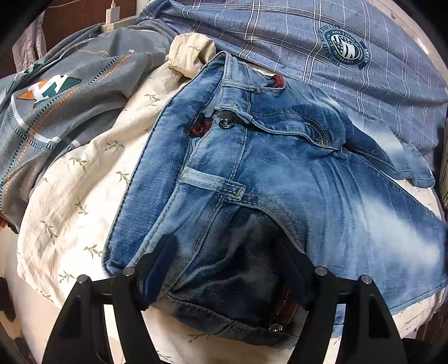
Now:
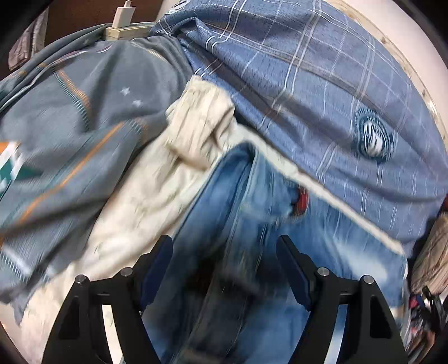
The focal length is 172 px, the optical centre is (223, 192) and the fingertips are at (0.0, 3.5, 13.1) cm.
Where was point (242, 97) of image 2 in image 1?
[221, 40]
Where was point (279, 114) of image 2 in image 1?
[253, 43]
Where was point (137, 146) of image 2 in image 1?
[147, 68]
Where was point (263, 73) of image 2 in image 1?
[230, 18]
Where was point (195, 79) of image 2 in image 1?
[180, 34]
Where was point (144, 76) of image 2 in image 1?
[142, 42]
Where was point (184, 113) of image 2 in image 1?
[177, 46]
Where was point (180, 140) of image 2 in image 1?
[177, 60]
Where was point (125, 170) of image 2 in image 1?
[139, 82]
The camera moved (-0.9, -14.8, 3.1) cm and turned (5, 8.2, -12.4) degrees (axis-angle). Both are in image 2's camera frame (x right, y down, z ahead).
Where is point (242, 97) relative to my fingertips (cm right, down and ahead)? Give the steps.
Same point in image 1: (221, 40)
Lens distortion: too large to triangulate
Depth ≈ 27.9 cm
Right of the camera ≈ 3.4 cm
Down from the camera ≈ -17.4 cm
Offset = (right, down, depth) − fingertips = (3.4, -17.4, 27.9) − (0.0, 3.5, 13.1) = (3.4, -20.9, 14.8) cm
Would closing now pinch that exact spot? no
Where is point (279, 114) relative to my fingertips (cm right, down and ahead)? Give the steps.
Same point in image 1: (253, 43)
Lens distortion: too large to triangulate
Depth ≈ 27.9 cm
Right of the camera ≈ 10.2 cm
Down from the camera ≈ -14.2 cm
Offset = (right, down, depth) − fingertips = (10.2, -14.2, 27.9) − (0.0, 3.5, 13.1) = (10.2, -17.7, 14.8) cm
Would closing now pinch that exact spot? no
